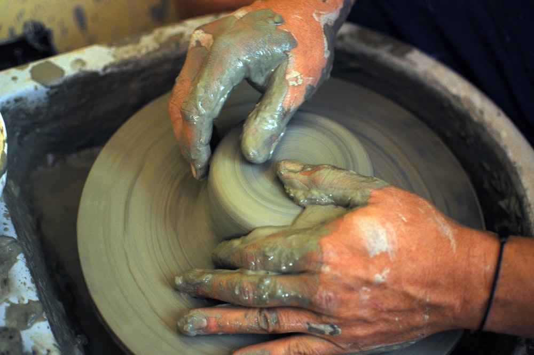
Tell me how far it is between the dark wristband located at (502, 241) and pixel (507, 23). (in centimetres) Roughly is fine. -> 21
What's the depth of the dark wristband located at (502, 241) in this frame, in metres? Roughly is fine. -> 0.45
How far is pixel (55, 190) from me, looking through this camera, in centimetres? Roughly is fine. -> 60
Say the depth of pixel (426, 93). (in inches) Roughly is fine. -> 23
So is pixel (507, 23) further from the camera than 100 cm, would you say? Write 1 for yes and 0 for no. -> 0
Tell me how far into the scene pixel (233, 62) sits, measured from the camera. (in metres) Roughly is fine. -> 0.46
